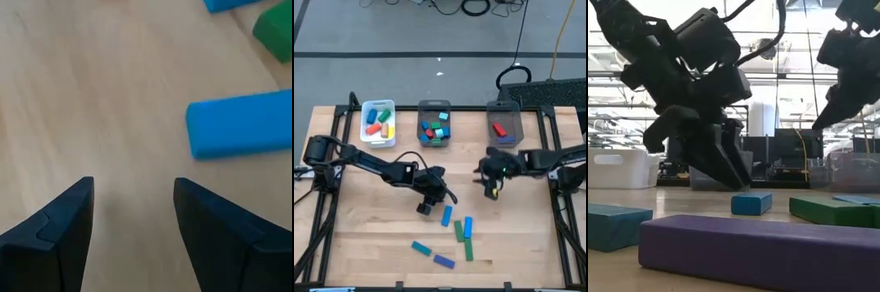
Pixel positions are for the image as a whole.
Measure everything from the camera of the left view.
> Tell me how to nudge the arm so it's aiming right at the blue bar at (276, 120). Reply in plain English.
Correction is 0.062m right and 0.027m up.
